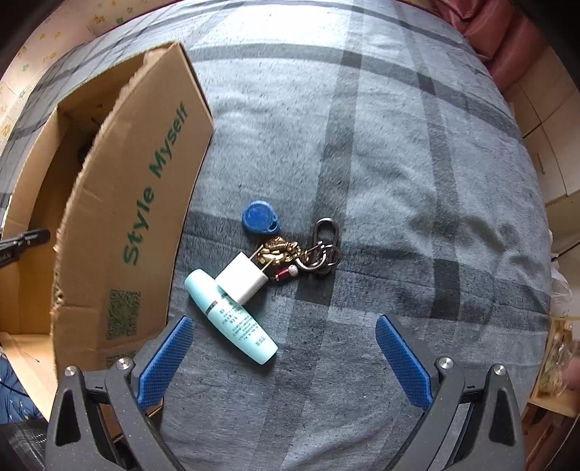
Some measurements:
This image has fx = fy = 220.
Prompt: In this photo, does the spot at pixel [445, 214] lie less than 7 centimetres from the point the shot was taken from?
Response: No.

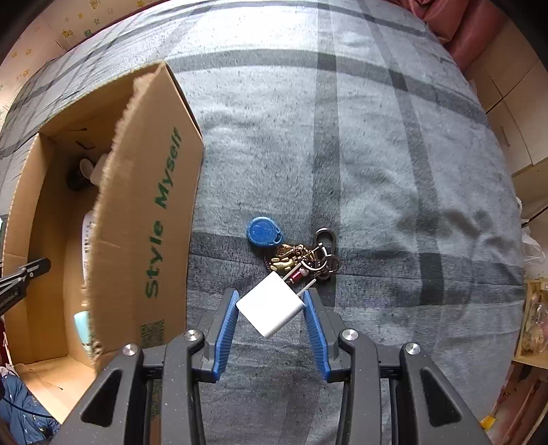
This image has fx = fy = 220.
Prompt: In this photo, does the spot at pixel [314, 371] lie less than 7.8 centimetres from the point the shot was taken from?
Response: No.

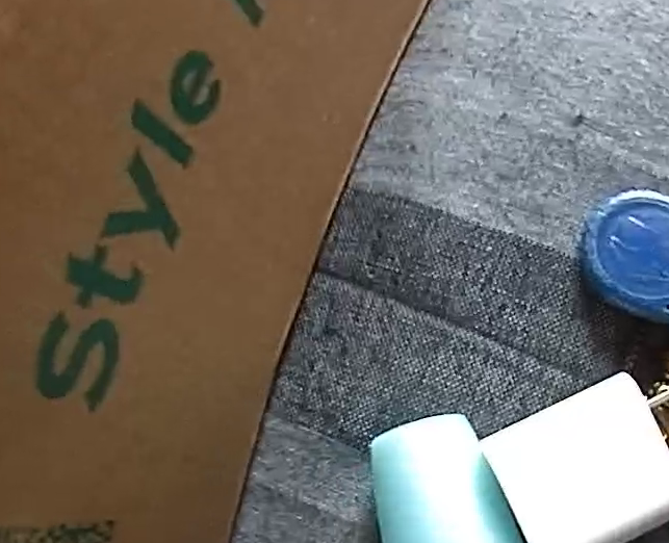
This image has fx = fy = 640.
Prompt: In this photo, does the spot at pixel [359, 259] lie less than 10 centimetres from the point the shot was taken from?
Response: No.

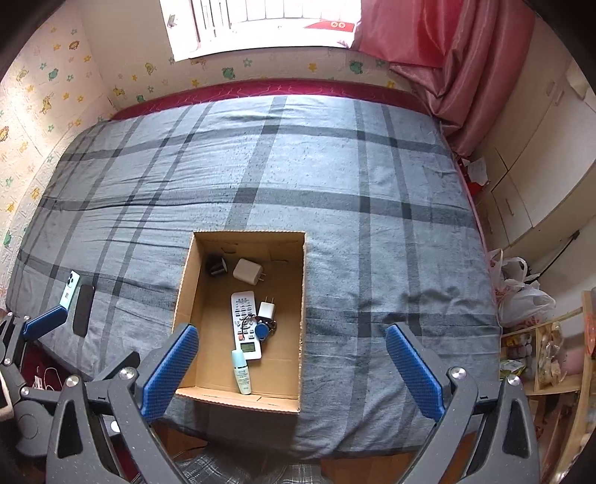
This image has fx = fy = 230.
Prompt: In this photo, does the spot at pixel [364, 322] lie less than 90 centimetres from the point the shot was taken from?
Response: Yes.

